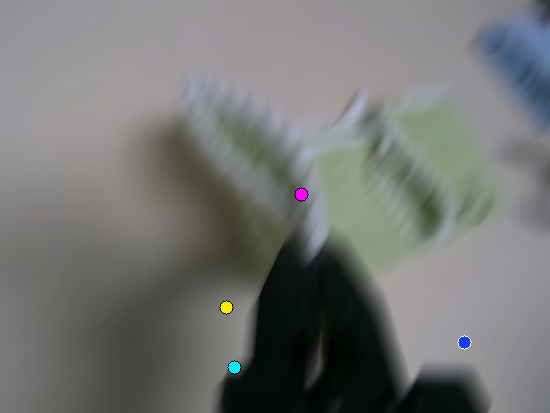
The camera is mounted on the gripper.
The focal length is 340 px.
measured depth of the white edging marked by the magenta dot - 0.115 m
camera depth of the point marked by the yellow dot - 0.195 m
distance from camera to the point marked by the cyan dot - 0.185 m
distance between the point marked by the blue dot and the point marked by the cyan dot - 0.189 m
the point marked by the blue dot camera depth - 0.262 m
